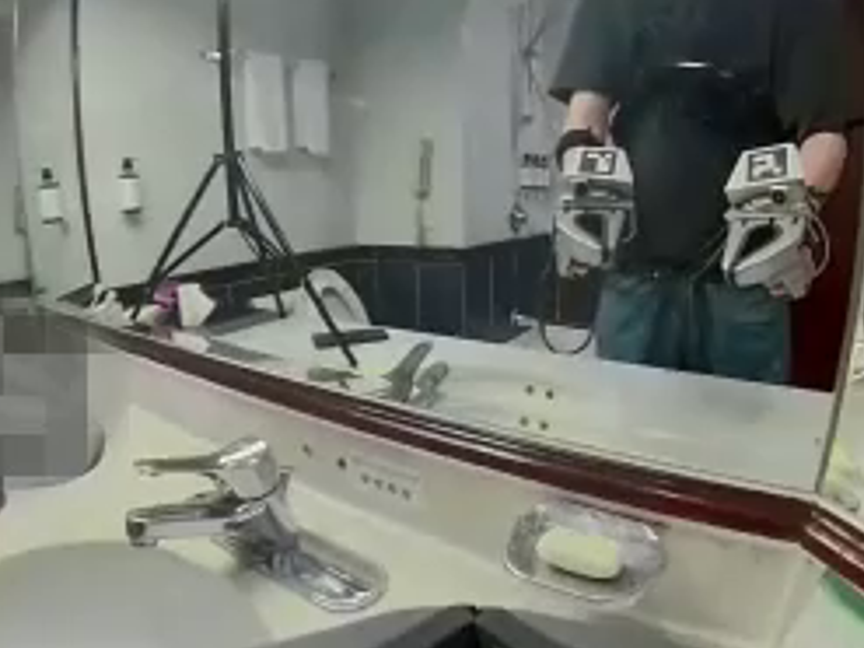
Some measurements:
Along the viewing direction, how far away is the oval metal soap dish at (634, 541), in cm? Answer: about 34.9 centimetres
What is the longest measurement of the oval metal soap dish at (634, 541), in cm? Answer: about 10.8 centimetres
